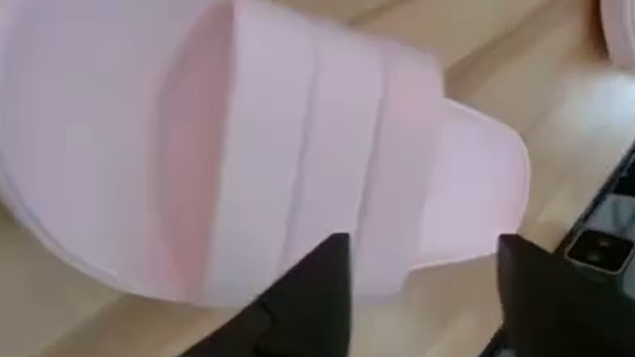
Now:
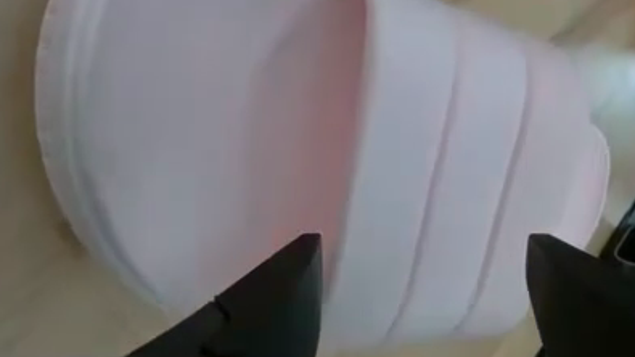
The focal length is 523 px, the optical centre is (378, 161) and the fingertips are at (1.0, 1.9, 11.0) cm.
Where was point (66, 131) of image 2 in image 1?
out of view
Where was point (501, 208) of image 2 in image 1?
[366, 195]
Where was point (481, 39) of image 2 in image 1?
[340, 46]
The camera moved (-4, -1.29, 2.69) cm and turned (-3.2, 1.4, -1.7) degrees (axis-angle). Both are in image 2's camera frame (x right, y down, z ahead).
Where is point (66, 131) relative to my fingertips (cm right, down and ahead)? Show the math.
In image 1: out of view, so can't triangulate
Estimated depth ≈ 9.8 cm
Right of the camera = (x − centre x) × depth / focal length = (66 − 378) × 9.8 / 523 = -5.8 cm
Down from the camera = (y − centre y) × depth / focal length = (131 − 161) × 9.8 / 523 = -0.6 cm
From the fingertips = (right, down, depth) − fingertips = (-5.8, -0.6, 9.8) − (1.0, 1.9, 11.0) = (-6.8, -2.5, -1.2) cm
Between the fingers? no
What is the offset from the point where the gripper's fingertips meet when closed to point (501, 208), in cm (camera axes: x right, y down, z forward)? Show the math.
In image 1: (366, 195)
Lens distortion: small
Without the rotation = (366, 195) rotated by (3.2, -1.4, 1.7) degrees = (353, 165)
Disparity in x = 353 − 501 = -148 px
Pixels from centre = 353 − 378 = -25 px
Depth = (focal length × move right − pixels from centre × move ahead) / disparity = (523 × (-4) − (-25) × 2.69) / (-148) = (-2092 − (-67.25)) / (-148) = -2024.75 / (-148) = 13.7 cm
Right of the camera = (x − centre x) × depth / focal length = (501 − 378) × 13.7 / 523 = 3.2 cm
Down from the camera = (y − centre y) × depth / focal length = (208 − 161) × 13.7 / 523 = 1.2 cm
From the fingertips = (right, down, depth) − fingertips = (3.2, 1.2, 13.7) − (1.0, 1.9, 11.0) = (2.2, -0.7, 2.7) cm
Between the fingers? no
